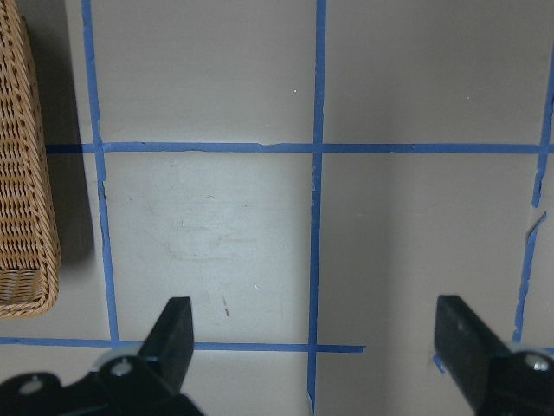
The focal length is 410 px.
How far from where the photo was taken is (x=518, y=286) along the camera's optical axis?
46.2cm

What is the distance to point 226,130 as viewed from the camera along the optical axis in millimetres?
438

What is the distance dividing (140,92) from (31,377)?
387mm

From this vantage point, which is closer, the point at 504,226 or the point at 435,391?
the point at 504,226

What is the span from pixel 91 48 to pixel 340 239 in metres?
0.337

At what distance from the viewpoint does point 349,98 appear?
0.426 m

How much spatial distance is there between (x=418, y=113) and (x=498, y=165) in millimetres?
103

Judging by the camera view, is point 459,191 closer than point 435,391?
Yes

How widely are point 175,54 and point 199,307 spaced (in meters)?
0.286

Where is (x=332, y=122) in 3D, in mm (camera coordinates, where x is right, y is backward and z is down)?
(52, -432, -89)

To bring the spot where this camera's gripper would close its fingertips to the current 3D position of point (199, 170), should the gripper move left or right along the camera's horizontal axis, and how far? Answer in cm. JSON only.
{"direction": "left", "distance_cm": 10.5}

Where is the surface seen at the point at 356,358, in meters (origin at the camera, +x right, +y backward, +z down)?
(0.087, -0.490, 0.183)

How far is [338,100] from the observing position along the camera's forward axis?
0.427 metres

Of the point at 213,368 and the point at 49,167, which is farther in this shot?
the point at 213,368

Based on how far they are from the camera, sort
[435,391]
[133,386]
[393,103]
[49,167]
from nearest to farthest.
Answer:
[133,386] → [393,103] → [49,167] → [435,391]

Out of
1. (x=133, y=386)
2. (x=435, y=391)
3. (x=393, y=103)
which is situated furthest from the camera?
(x=435, y=391)

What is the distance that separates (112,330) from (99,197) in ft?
0.544

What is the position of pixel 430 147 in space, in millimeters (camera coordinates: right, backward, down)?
(157, -434, -63)

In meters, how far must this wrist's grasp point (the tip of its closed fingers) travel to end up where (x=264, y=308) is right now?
0.333

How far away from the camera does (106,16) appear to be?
41.7cm

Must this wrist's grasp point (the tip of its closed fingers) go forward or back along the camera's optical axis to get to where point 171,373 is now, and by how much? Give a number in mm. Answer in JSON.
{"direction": "back", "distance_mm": 41}

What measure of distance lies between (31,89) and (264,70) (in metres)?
0.235

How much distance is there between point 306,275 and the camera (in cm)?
46.9

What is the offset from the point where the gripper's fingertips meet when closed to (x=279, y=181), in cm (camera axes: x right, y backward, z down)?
(-1.7, -28.8, -6.6)

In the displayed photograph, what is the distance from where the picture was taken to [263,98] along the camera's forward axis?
16.90 inches

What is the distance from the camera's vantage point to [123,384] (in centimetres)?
9.2

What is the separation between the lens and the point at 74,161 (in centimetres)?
45.1
